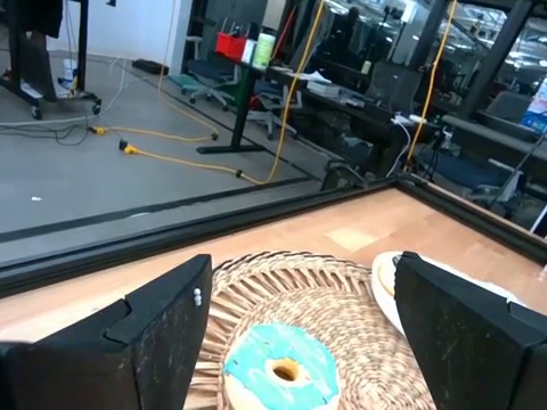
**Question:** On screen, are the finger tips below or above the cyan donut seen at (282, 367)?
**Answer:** above

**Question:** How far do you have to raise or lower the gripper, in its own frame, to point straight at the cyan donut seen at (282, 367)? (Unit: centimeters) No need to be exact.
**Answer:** down: 13 cm

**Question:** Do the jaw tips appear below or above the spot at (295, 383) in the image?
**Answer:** above

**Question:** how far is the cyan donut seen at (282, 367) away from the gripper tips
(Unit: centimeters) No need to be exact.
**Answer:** approx. 17 cm

